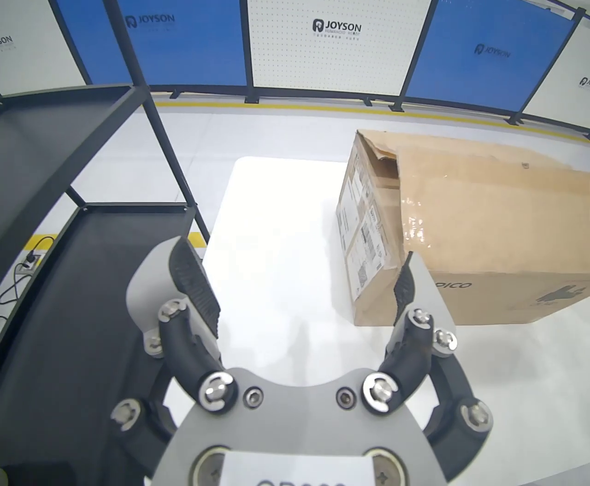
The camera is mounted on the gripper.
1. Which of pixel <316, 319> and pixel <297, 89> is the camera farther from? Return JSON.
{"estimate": "pixel <297, 89>"}
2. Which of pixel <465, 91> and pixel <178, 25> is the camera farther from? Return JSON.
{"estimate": "pixel <465, 91>"}
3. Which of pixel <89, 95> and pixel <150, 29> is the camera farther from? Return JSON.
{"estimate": "pixel <150, 29>"}
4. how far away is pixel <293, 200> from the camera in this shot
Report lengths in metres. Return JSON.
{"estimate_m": 0.46}
